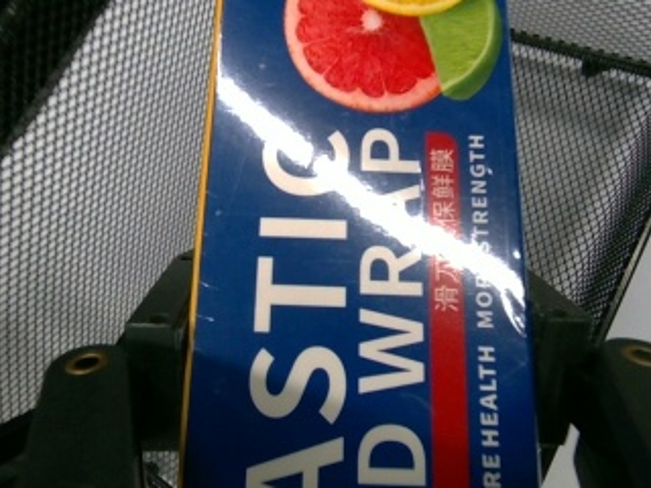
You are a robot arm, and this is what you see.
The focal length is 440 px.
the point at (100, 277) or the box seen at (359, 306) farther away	point at (100, 277)
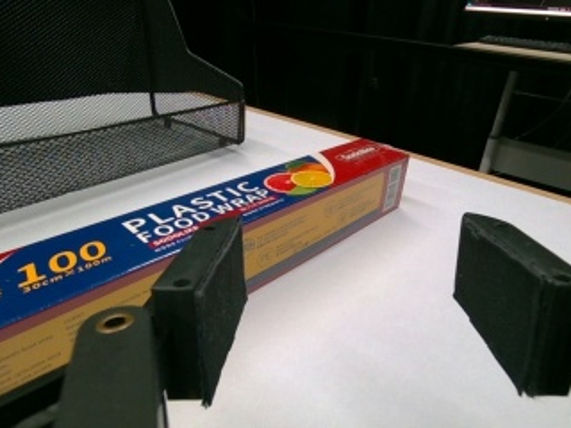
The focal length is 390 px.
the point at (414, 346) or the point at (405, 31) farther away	point at (405, 31)
